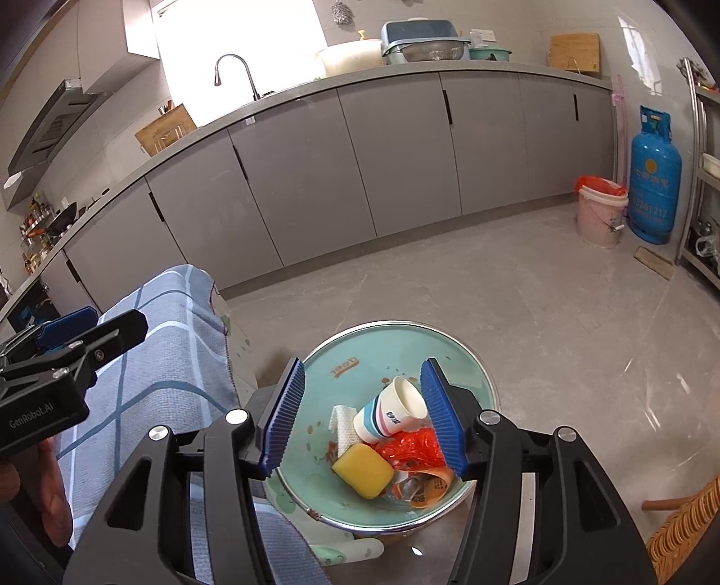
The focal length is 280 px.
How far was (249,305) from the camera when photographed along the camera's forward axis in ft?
3.839

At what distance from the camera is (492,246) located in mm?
1053

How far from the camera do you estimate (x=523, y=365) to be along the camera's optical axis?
625 millimetres

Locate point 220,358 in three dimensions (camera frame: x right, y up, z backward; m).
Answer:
(-0.172, -0.076, -0.303)

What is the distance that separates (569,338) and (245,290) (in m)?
1.307

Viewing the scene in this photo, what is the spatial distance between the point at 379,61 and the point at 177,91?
117.0 cm

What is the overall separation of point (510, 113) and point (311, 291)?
3.851 feet

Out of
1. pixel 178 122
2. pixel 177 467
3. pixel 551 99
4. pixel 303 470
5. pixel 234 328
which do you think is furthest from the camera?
pixel 178 122

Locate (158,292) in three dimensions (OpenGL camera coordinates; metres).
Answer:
(-0.310, 0.005, -0.344)

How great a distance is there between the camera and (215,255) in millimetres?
1082

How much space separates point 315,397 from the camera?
31.3 centimetres

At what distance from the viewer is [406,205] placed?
110.1 centimetres

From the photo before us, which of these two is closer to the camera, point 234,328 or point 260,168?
point 234,328

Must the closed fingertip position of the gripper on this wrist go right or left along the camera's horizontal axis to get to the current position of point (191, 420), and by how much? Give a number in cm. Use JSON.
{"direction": "left", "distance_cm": 13.2}

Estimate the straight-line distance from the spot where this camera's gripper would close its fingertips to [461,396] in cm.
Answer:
5.3

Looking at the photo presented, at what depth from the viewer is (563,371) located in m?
0.564

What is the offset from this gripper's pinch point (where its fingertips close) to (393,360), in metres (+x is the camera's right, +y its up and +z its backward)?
(0.040, -0.045, -0.213)

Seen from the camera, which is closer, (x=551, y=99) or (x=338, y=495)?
(x=338, y=495)

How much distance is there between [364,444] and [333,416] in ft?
0.186

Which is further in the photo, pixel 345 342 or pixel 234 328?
pixel 234 328

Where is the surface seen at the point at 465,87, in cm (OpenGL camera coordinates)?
(41.6, 82.6, -81.0)

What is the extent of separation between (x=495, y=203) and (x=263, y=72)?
4.548ft

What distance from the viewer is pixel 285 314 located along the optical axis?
3.451ft

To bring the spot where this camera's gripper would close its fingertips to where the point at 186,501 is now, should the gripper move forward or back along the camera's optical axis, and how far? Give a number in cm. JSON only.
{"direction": "back", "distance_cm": 7.9}

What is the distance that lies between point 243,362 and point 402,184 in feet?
2.878

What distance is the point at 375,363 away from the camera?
0.347m

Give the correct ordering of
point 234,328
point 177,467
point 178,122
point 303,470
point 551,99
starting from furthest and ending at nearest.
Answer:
point 178,122 > point 551,99 > point 234,328 > point 303,470 > point 177,467
